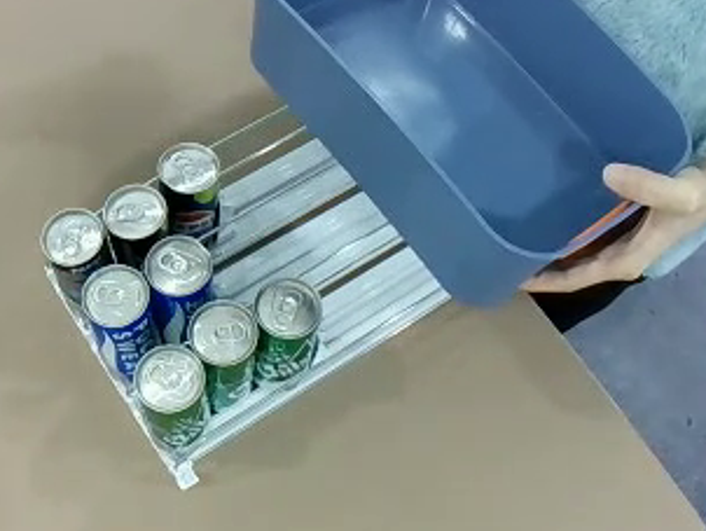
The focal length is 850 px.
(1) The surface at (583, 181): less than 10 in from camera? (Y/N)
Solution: N
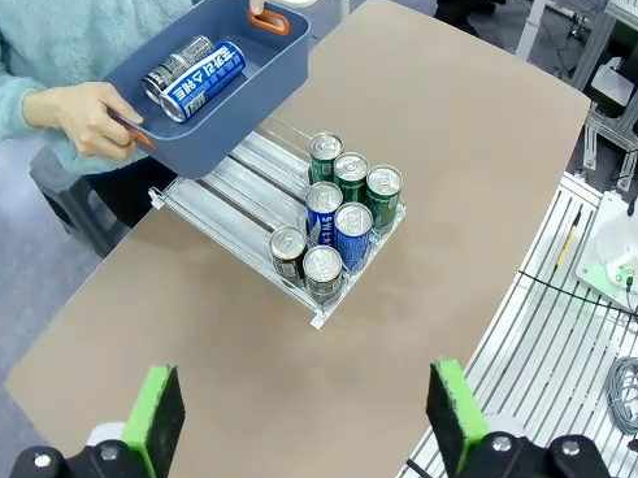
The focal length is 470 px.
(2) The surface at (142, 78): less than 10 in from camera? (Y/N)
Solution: N
